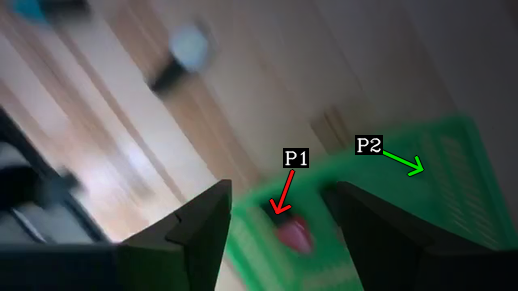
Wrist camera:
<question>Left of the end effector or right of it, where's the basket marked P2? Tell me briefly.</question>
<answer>Right.</answer>
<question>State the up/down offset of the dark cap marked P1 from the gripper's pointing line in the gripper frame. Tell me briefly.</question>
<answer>Approximately 7 cm down.</answer>
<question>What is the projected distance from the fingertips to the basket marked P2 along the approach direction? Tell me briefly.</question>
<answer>About 8 cm along the axis.</answer>
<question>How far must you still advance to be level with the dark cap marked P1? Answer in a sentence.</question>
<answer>It's 8 cm.</answer>
